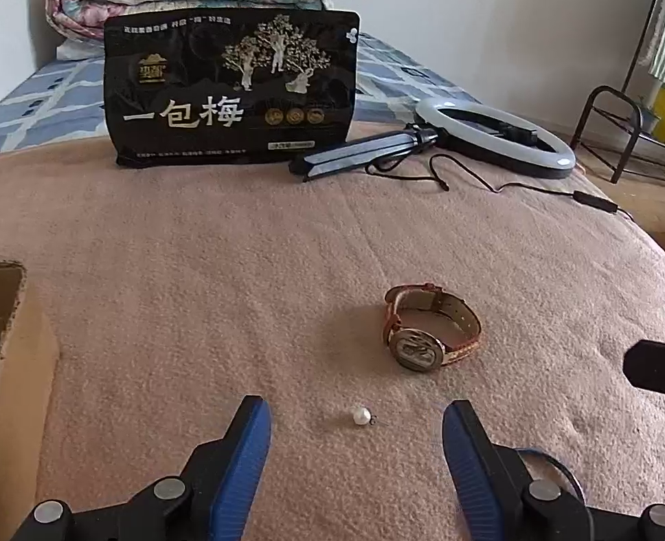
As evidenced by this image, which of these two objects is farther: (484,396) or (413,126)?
(413,126)

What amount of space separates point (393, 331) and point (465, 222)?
182mm

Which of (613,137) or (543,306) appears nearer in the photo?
(543,306)

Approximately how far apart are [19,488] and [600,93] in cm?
213.3

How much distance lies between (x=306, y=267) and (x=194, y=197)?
126 mm

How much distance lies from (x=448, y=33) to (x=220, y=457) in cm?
181.4

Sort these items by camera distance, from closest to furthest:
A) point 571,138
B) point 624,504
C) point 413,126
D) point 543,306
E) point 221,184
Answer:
1. point 624,504
2. point 543,306
3. point 221,184
4. point 413,126
5. point 571,138

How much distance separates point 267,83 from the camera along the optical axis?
36.3 centimetres

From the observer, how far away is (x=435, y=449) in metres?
0.196

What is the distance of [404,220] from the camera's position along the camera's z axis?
363 mm

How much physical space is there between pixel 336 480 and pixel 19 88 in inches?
37.71

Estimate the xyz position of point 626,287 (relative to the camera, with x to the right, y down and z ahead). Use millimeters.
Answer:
(282, 11, 338)

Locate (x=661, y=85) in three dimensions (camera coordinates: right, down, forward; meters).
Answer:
(1.597, -0.963, 1.484)

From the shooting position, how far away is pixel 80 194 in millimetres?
330

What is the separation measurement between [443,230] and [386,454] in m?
0.220

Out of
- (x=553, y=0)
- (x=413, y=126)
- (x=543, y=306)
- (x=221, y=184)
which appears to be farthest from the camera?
(x=553, y=0)

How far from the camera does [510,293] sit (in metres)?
0.302

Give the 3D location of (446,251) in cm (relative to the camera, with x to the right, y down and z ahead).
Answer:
(9.2, -1.6, 33.6)

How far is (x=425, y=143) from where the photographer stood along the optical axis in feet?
1.568

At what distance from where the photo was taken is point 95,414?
0.598 feet

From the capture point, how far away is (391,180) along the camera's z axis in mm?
416

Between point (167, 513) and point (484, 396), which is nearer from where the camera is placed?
point (167, 513)

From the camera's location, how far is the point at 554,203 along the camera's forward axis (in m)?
0.451
